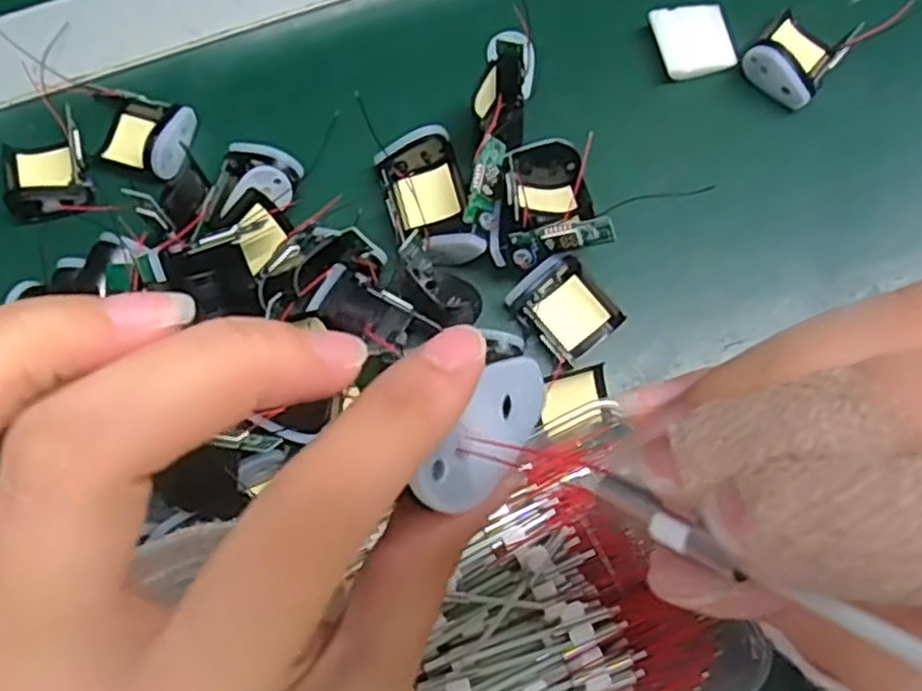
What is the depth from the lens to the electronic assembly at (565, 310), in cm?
33.7
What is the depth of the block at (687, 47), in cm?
36.9
